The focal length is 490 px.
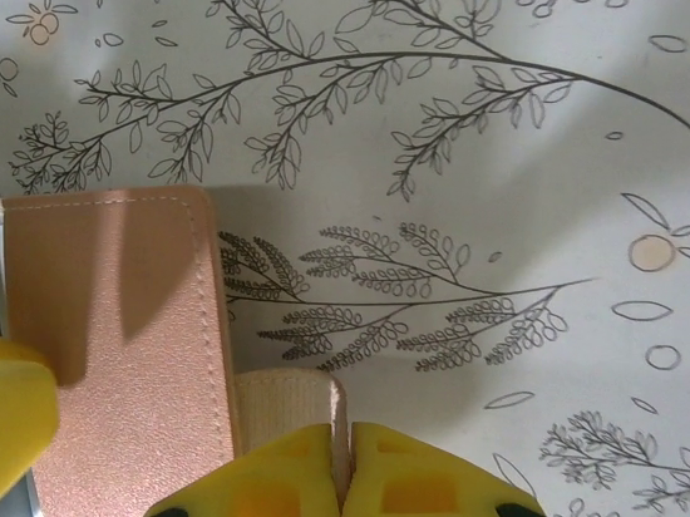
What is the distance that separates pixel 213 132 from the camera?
11.6 cm

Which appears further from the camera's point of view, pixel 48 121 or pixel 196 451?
pixel 48 121

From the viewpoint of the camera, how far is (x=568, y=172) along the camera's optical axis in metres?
0.10

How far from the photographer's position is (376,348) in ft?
0.38

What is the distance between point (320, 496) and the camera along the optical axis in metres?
0.07

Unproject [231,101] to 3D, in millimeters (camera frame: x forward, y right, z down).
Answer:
(114, -27, -37)

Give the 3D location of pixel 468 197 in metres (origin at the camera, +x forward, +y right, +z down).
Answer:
(0.108, 0.027, -0.013)

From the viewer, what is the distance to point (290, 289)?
117 mm

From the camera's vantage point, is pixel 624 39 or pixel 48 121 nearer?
pixel 624 39

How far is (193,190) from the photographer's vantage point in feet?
0.30

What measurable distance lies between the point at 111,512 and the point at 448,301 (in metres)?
0.09

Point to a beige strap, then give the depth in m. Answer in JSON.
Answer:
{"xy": [287, 398], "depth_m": 0.115}

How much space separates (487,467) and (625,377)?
0.04 metres

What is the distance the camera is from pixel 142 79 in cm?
11.7

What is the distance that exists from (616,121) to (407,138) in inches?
1.69

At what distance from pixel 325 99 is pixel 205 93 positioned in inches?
1.15

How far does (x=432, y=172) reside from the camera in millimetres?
109
